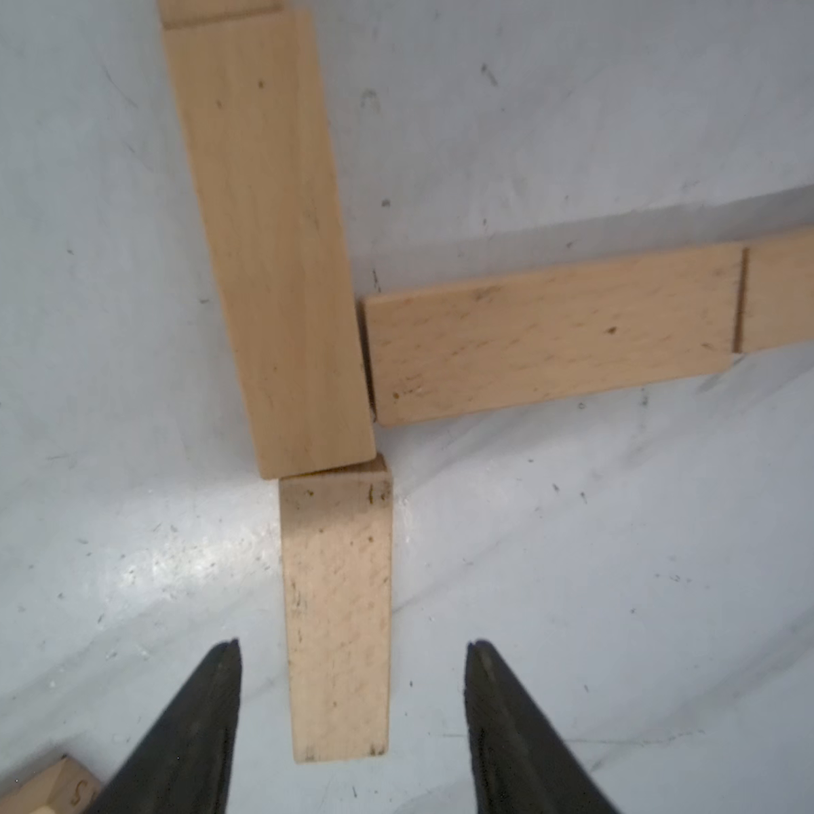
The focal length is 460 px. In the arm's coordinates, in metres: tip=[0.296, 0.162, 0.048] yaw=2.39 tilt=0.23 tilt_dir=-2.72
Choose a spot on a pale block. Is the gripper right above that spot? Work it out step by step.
Pale block: pixel (335, 606)
Where the gripper would land: (347, 589)
Error right in the picture ≈ -0.003 m
Error up in the picture ≈ -0.004 m
Picture right, in the arm's axes = (cos(yaw), sin(yaw)) = (cos(2.39), sin(2.39)) = (-0.731, 0.683)
Picture up, in the arm's axes = (-sin(yaw), cos(yaw)) = (-0.683, -0.731)
Move = error right × picture right + error up × picture up = -0.003 × (-0.731, 0.683) + (-0.004) × (-0.683, -0.731) = (0.005, 0.001) m
Target = tip + move = (0.296, 0.162) + (0.005, 0.001) = (0.301, 0.163) m
Length of the move = √(0.005² + 0.001²) = 0.005 m
Lined up (within 0.02 m)? 0.005 < 0.02, so yes
